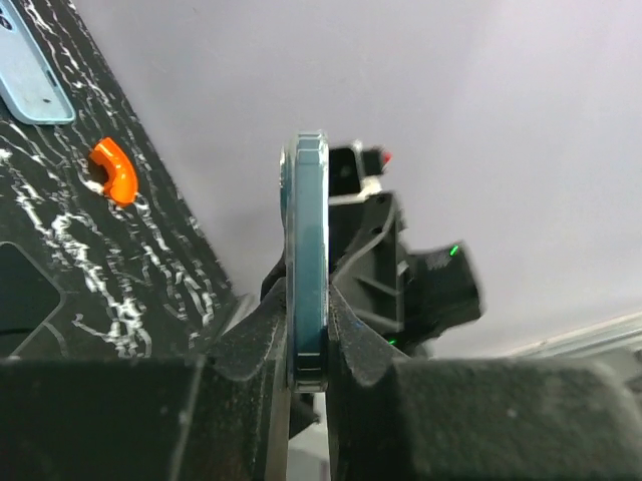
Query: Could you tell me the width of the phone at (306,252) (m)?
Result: 0.011 m
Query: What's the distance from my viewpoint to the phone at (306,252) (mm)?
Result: 107 mm
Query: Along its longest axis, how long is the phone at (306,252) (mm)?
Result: 72 mm
